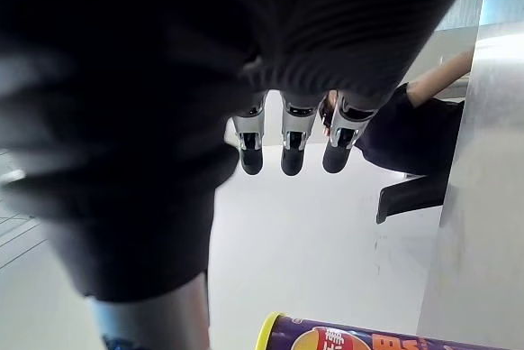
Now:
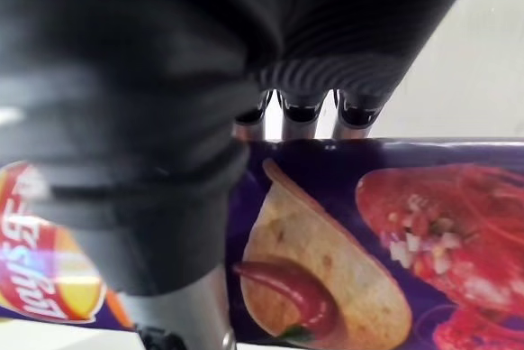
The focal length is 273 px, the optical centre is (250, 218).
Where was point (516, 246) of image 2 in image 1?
out of view
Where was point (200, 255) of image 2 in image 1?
on the gripper
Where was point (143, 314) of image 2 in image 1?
on the gripper
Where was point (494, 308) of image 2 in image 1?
out of view
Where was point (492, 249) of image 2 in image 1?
out of view
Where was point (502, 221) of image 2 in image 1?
out of view
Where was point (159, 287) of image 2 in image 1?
on the gripper
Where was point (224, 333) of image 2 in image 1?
on the gripper
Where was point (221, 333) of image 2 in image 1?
on the gripper
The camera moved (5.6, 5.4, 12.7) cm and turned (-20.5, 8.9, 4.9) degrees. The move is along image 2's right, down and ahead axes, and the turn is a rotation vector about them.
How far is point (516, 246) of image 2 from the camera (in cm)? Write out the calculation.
Same point in image 1: out of view, so can't triangulate
Depth ≈ 7.4 cm
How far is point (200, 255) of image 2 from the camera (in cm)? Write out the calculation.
Same point in image 1: it moves with the camera, so can't triangulate
Depth ≈ 6.2 cm
